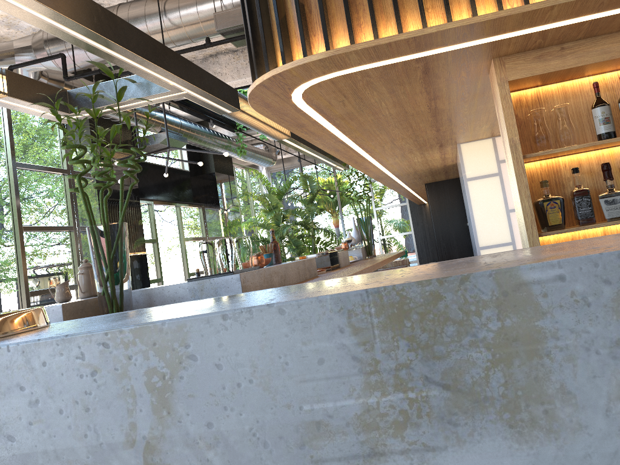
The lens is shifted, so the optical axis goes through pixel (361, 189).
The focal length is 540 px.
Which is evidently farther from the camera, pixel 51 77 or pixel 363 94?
pixel 51 77

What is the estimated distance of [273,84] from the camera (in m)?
2.44

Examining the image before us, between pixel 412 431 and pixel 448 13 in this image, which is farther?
pixel 448 13

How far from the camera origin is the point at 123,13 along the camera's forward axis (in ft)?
17.3

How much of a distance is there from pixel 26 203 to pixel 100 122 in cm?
166

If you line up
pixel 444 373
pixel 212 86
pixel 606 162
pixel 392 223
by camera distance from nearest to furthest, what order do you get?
pixel 444 373
pixel 606 162
pixel 212 86
pixel 392 223

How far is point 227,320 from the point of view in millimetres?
654

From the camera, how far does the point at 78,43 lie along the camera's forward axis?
2342mm

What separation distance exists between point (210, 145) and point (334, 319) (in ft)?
32.8

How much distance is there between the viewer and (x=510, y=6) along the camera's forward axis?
7.15 ft

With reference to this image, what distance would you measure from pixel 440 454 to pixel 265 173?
15.3 m

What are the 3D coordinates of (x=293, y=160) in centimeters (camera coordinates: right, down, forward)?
(-198, -86, 1566)

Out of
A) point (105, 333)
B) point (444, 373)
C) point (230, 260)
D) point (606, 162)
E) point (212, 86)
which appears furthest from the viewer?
point (212, 86)

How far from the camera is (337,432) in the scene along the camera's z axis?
622mm

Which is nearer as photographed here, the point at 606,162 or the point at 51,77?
the point at 606,162

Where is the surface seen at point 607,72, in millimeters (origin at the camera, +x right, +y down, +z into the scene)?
(1254, -597, 2738)

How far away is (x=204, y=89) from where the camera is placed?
3.26m

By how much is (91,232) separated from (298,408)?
98.8 inches

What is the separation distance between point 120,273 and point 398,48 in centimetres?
182

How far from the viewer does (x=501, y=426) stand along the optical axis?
0.59 meters

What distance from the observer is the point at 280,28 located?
2.34 metres

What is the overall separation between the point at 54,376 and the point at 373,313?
42 cm

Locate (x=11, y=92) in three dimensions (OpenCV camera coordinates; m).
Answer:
(-1.85, -0.51, 2.84)
